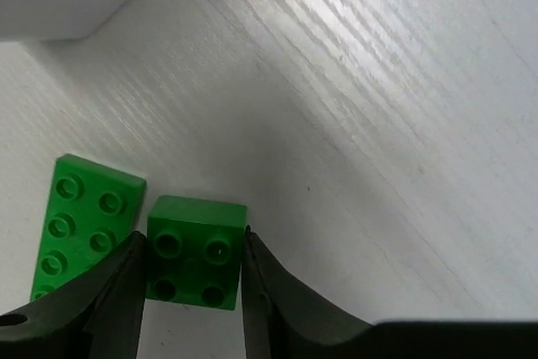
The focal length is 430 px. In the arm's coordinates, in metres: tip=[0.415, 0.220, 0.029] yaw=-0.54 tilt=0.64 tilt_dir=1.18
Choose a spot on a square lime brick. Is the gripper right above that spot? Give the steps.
Square lime brick: pixel (194, 234)
Going straight down, the gripper lands at: (195, 241)
Offset right in the picture: about 0.002 m
Offset up in the picture: about 0.006 m
Picture right, in the arm's axes = (cos(yaw), sin(yaw)) = (cos(-0.54), sin(-0.54)) = (0.858, -0.514)
Picture up, in the arm's axes = (-sin(yaw), cos(yaw)) = (0.514, 0.858)
Move = offset right * picture right + offset up * picture up = 0.002 * (0.858, -0.514) + 0.006 * (0.514, 0.858) = (0.005, 0.004) m
New position = tip + move = (0.415, 0.220) + (0.005, 0.004) = (0.420, 0.224) m
Length of the move = sqrt(0.005^2 + 0.004^2) = 0.006 m
Lined up (within 0.02 m)? 0.006 < 0.02, so yes
